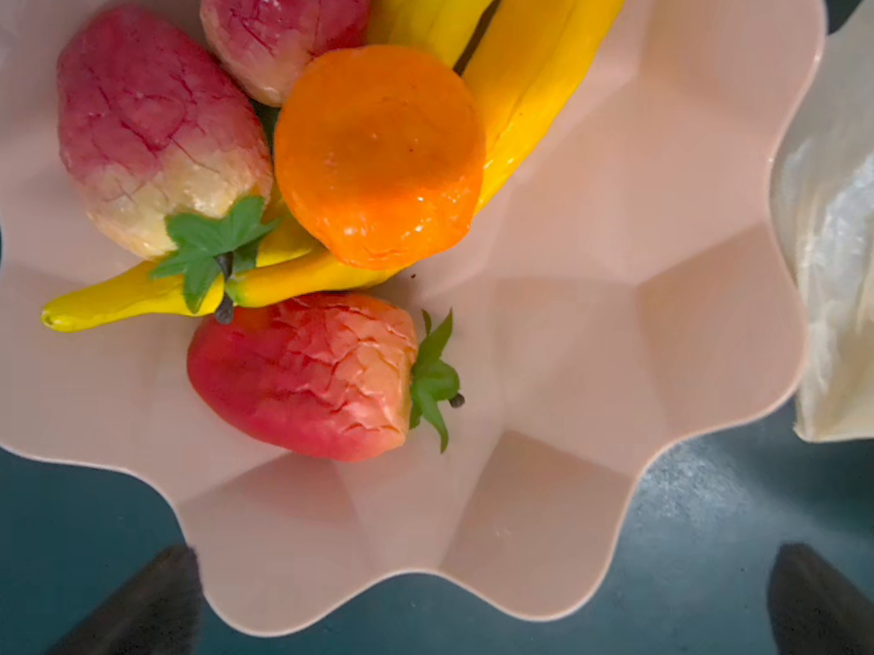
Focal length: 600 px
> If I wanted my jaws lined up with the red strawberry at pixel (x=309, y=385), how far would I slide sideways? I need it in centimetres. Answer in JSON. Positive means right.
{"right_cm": -5.2}
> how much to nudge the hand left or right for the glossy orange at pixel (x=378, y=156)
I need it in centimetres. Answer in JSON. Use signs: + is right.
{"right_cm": -2.5}
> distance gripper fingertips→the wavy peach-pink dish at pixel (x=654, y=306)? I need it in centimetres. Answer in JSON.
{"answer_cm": 13.4}
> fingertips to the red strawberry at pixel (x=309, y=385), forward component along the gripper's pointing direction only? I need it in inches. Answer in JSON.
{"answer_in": 3.3}
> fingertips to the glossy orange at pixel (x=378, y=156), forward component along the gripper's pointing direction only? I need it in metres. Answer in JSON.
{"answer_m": 0.082}
